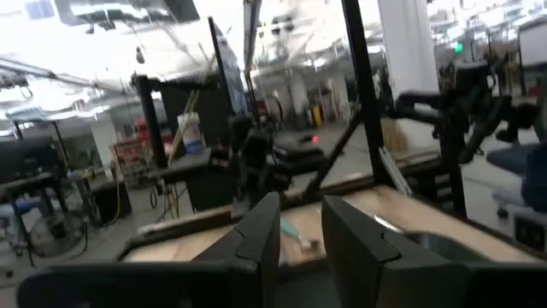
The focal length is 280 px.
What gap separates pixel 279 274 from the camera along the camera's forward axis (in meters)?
0.44

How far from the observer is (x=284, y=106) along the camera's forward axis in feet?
14.94

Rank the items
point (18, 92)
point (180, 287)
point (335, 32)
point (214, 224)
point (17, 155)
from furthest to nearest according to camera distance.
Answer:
1. point (335, 32)
2. point (18, 92)
3. point (17, 155)
4. point (214, 224)
5. point (180, 287)

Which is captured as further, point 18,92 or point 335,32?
point 335,32

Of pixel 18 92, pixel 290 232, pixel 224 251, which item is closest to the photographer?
pixel 224 251

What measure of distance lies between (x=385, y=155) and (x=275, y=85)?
3.96 metres

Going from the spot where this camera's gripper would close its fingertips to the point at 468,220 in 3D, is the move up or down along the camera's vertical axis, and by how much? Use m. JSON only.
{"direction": "down", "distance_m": 0.095}

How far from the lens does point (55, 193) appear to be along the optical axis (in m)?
3.09

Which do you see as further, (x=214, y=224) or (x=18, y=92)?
(x=18, y=92)

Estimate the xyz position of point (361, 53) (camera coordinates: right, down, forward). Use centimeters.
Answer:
(22.7, -27.4, 73.7)

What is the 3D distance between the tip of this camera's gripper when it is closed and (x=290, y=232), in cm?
51.0

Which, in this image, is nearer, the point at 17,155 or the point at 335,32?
the point at 17,155

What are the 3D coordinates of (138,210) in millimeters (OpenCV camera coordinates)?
(-1822, 710, 3636)

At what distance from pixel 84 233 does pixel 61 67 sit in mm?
2125

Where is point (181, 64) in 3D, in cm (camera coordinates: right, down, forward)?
(-130.3, -126.3, 380.6)

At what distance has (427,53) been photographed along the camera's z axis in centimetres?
333.7

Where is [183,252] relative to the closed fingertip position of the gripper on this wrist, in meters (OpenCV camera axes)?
(-0.223, 0.203, 0.524)

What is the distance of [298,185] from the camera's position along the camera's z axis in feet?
2.71

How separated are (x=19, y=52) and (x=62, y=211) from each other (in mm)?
1816

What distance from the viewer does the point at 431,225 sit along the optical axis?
0.50 metres

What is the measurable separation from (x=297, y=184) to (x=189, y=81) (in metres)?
0.67

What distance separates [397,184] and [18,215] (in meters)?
3.73

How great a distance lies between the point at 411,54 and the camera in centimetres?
333.4

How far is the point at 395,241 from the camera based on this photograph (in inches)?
2.63

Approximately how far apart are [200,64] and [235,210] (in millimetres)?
3510

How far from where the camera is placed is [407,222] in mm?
534

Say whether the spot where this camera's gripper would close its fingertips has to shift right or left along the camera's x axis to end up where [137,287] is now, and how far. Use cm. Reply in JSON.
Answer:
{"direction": "left", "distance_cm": 2.8}
